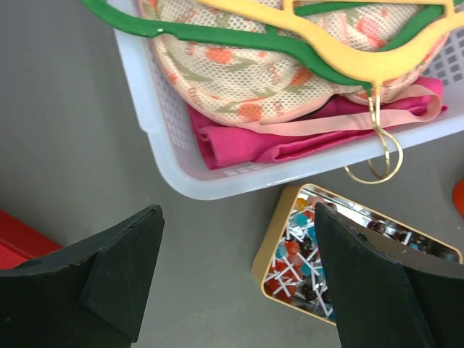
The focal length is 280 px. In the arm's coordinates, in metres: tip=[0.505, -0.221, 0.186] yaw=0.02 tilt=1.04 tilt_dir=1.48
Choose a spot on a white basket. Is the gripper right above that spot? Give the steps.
White basket: pixel (160, 109)
Where the gripper would land: (212, 216)
Offset right in the image ≈ -0.048 m
Offset up in the image ≈ 0.078 m
Image right, in the arm's axes = (cos(yaw), sin(yaw)) = (cos(0.02), sin(0.02)) = (1.000, 0.020)
Image up, in the arm's axes = (-sin(yaw), cos(yaw)) = (-0.020, 1.000)
Move = offset right × image right + offset up × image up = -0.048 × (1.000, 0.020) + 0.078 × (-0.020, 1.000) = (-0.050, 0.077) m
Goal = tip + move = (0.505, -0.221) + (-0.050, 0.077) = (0.455, -0.144) m
Length of the move = √((-0.050)² + 0.077²) = 0.092 m
Lined up (within 0.02 m)? 0.092 ≥ 0.02, so no
